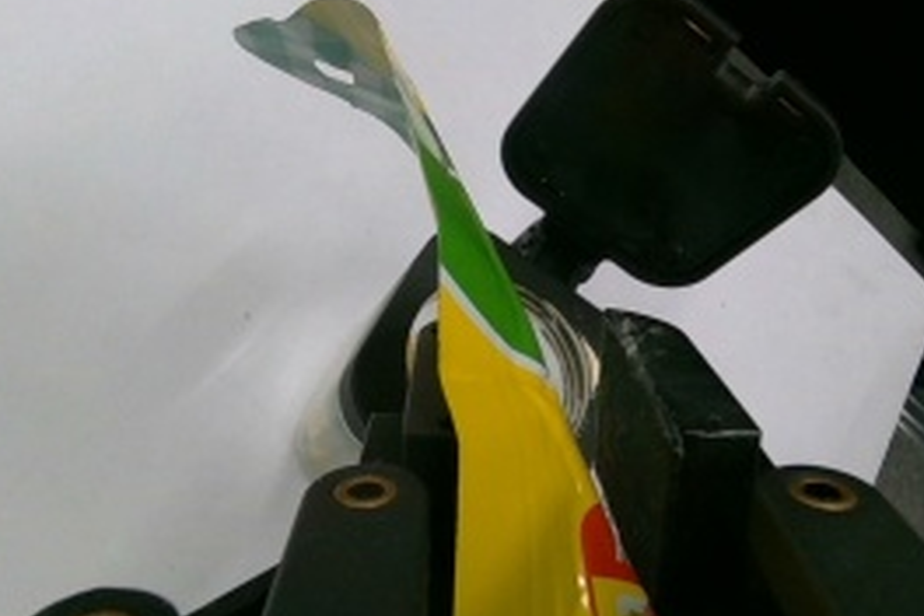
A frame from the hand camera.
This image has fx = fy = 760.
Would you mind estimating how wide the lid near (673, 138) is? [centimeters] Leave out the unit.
7.2

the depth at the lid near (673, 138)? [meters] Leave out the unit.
0.197

